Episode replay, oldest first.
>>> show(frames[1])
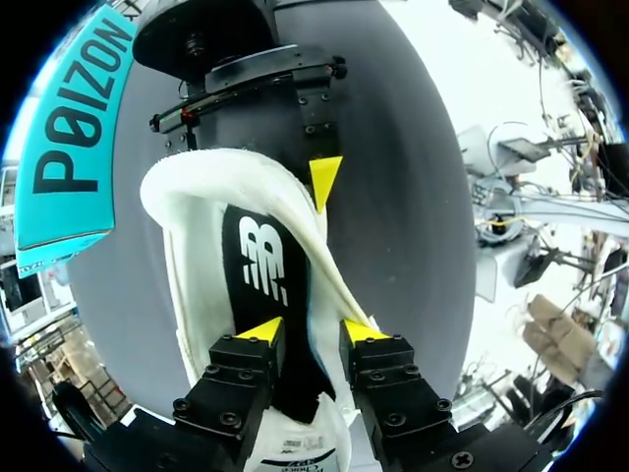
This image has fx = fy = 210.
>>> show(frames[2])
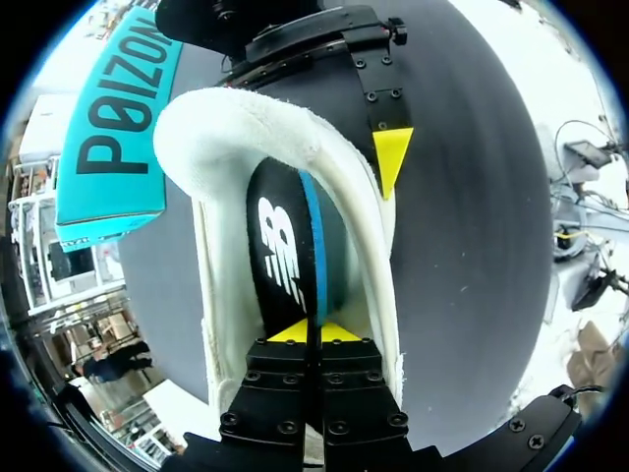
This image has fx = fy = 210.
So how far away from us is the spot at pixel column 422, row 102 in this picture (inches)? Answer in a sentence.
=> From the lens, the spot at pixel column 422, row 102 is about 4.3 inches away.
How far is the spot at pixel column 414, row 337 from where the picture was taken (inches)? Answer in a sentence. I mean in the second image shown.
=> The camera is separated from the spot at pixel column 414, row 337 by 5.4 inches.
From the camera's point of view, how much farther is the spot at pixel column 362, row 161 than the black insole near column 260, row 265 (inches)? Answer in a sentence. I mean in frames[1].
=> The difference in camera distance, the spot at pixel column 362, row 161 minus the black insole near column 260, row 265, is 1.1 inches.
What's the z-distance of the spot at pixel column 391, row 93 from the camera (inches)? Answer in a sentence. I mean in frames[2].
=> Along the camera's viewing axis, the spot at pixel column 391, row 93 is 3.0 inches out.
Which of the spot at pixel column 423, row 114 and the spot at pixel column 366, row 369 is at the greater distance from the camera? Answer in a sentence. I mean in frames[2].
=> Measured from the camera, the farther of the spot at pixel column 423, row 114 and the spot at pixel column 366, row 369 is the spot at pixel column 423, row 114.
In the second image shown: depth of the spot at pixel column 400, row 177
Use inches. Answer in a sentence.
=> The z-distance from the camera to the spot at pixel column 400, row 177 is 4.9 inches.
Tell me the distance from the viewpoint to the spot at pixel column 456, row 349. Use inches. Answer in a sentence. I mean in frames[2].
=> From where the picture was taken, the spot at pixel column 456, row 349 is about 4.9 inches away.
